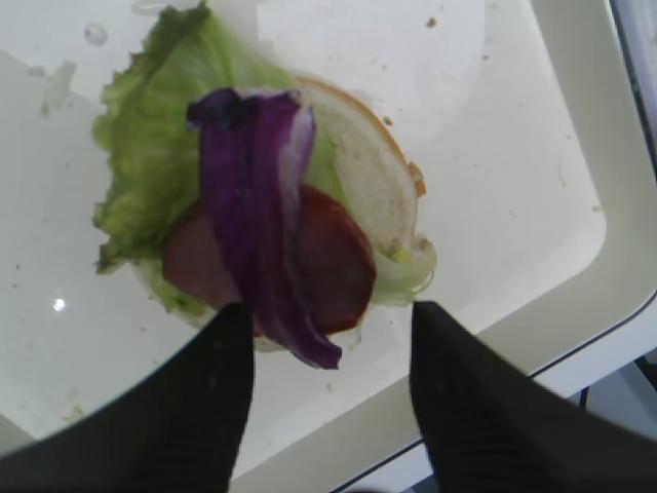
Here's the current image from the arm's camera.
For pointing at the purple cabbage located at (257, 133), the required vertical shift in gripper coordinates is up.
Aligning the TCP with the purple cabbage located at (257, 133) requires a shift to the left.
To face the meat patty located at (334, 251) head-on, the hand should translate 0.0 inches to the right and 0.6 inches up.
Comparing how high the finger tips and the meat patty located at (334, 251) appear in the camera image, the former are lower.
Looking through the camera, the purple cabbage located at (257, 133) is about 4.3 inches away.
